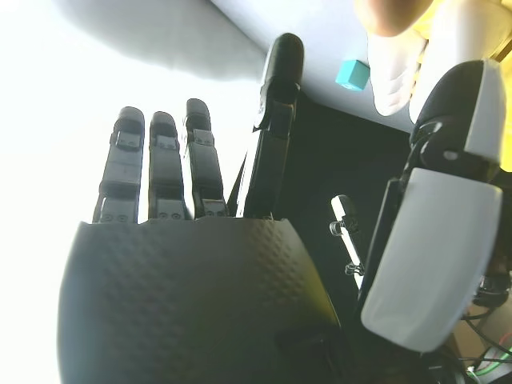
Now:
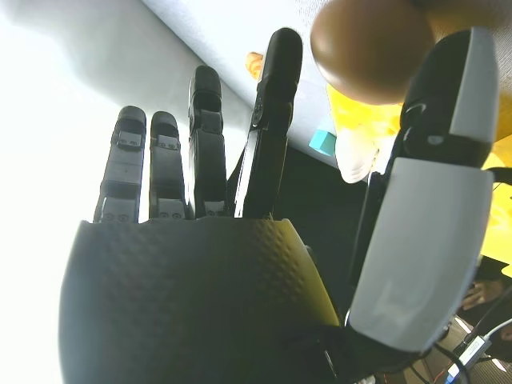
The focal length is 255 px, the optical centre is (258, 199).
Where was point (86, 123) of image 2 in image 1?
[82, 81]
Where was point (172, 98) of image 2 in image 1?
[172, 47]
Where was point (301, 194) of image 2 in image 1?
[329, 151]
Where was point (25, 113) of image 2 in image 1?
[12, 72]
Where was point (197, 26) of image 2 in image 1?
out of view
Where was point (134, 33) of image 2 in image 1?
out of view
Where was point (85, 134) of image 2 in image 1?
[82, 94]
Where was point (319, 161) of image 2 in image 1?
[346, 112]
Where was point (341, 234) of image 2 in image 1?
[378, 189]
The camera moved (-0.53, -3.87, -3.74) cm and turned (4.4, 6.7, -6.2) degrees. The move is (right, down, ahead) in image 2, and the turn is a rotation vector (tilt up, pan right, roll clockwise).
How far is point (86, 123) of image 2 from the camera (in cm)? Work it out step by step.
Match in image 1: (82, 81)
Lens distortion: too large to triangulate
Depth by eye ≈ 28.3 cm
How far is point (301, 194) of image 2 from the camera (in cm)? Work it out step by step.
Match in image 1: (329, 151)
Lens distortion: small
Corrected for the turn = (329, 151) rotated by (-4.4, -6.7, 6.2) degrees = (301, 178)
Parallax in y = 178 - 194 = -16 px
Pixels from centre = 178 - 199 = -21 px
Depth = (focal length * move down - pixels from centre * move ahead) / parallax = (255 * (-3.87) - (-21) * (-3.74)) / (-16) = (-986.85 - 78.54) / (-16) = -1065.39 / (-16) = 66.6 cm
